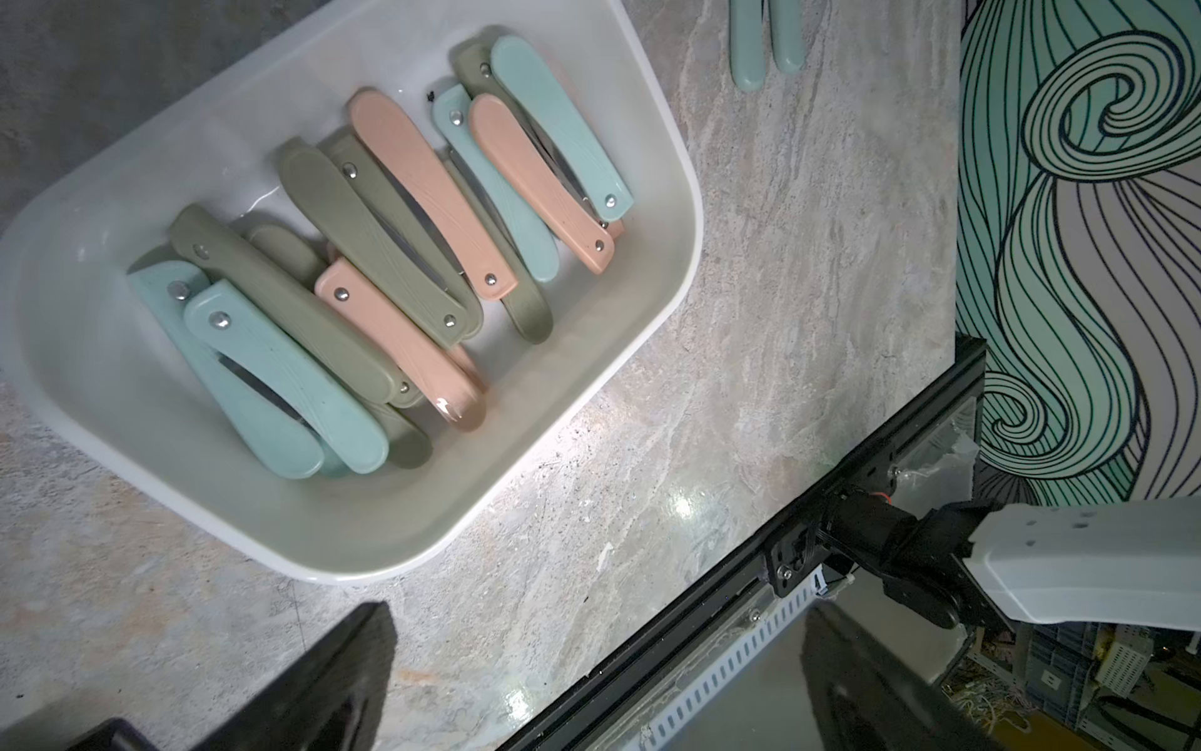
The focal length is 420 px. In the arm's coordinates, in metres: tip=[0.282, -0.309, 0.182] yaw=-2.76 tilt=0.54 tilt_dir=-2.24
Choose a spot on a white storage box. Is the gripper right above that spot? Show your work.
White storage box: at (102, 377)
Going straight down, the gripper lands at: (462, 426)
Offset right in the picture ~ -0.124 m
Offset up in the picture ~ 0.041 m
Picture right, in the arm's axes = (cos(yaw), sin(yaw)) = (cos(-2.76), sin(-2.76)) = (-0.928, -0.372)
Picture up, in the arm's axes = (-sin(yaw), cos(yaw)) = (0.372, -0.928)
Move = offset right * picture right + offset up * picture up = -0.124 * (-0.928, -0.372) + 0.041 * (0.372, -0.928) = (0.130, 0.008) m
Goal = tip + move = (0.282, -0.309) + (0.130, 0.008) = (0.412, -0.301) m
Distance to move = sqrt(0.130**2 + 0.008**2) = 0.130 m
Lined up (within 0.02 m)? 0.130 >= 0.02, so no
